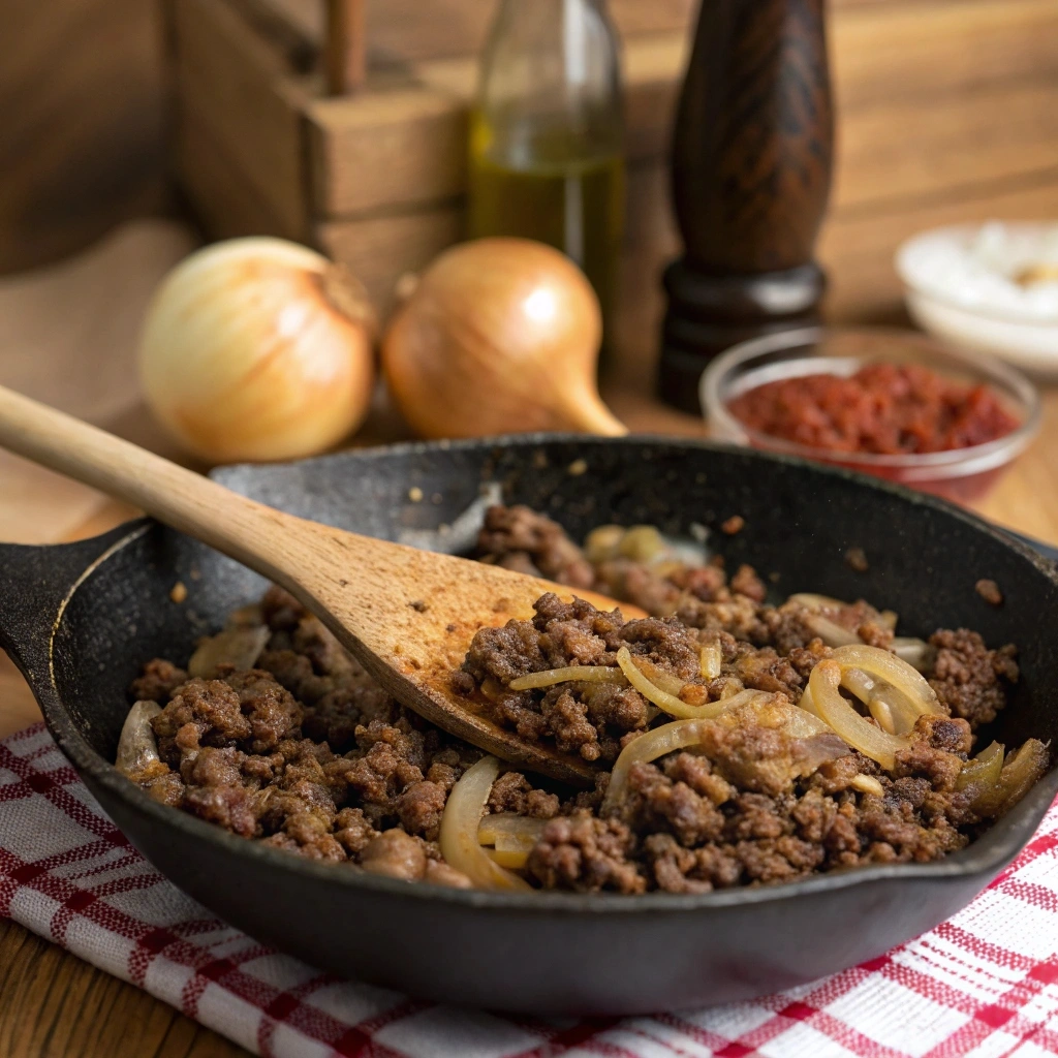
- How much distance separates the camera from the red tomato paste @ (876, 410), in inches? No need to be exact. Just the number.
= 27
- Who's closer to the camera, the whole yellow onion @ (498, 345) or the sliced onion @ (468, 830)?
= sliced onion
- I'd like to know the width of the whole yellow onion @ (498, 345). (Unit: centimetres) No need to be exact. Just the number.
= 7
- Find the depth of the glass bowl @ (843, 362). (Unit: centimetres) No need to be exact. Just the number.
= 74
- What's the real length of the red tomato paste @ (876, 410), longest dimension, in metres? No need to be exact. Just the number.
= 0.10
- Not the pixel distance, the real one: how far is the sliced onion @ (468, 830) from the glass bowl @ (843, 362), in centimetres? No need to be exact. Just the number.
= 31
